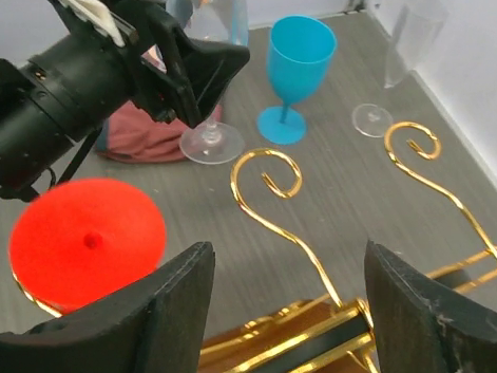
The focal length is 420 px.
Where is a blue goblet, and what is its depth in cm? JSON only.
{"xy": [303, 43], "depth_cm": 54.0}
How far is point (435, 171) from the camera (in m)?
0.643
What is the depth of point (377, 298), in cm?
12.4
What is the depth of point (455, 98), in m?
0.704
